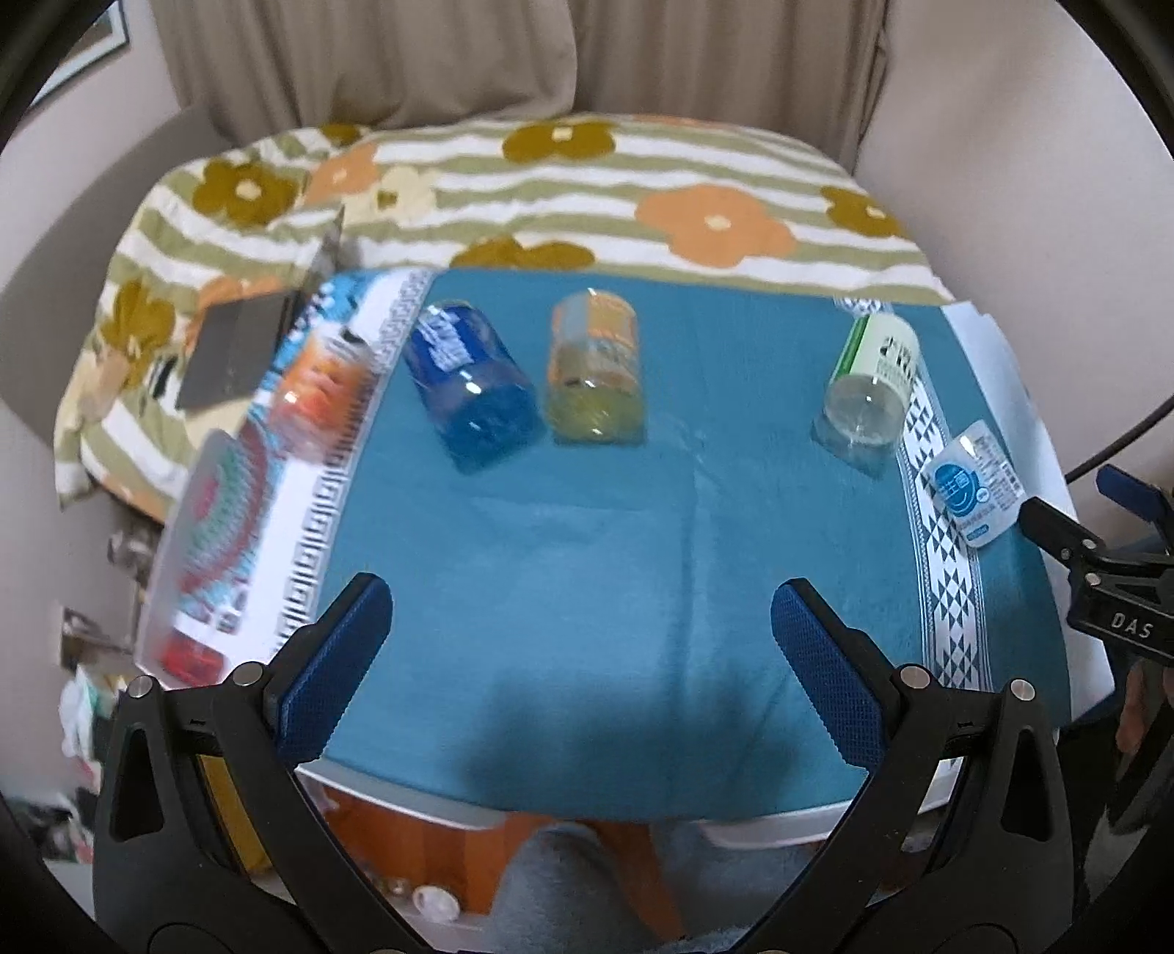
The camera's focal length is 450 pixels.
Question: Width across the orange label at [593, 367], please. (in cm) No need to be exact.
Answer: 5 centimeters

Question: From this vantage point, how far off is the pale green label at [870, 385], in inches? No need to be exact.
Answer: 10 inches

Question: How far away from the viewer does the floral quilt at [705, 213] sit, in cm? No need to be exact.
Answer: 73 centimeters

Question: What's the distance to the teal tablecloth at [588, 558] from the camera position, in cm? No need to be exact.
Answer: 25 centimeters

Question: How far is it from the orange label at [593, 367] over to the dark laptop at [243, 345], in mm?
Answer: 704 millimeters

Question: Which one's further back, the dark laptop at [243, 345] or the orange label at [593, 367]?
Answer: the dark laptop

